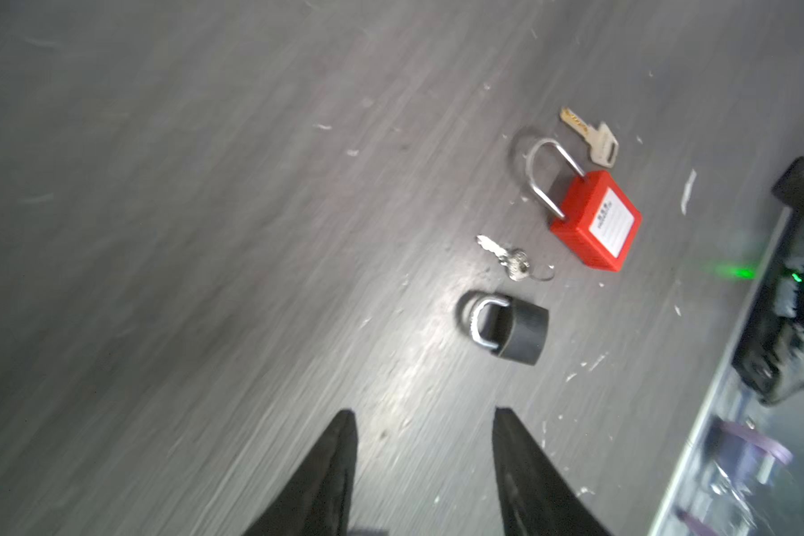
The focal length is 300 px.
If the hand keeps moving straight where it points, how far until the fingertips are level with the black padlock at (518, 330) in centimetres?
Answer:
6.7
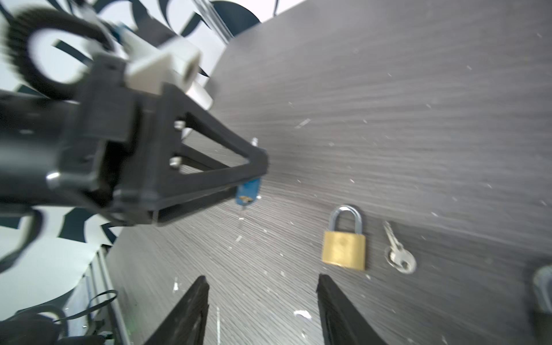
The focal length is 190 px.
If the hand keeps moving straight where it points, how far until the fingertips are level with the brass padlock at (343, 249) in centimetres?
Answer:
6.0
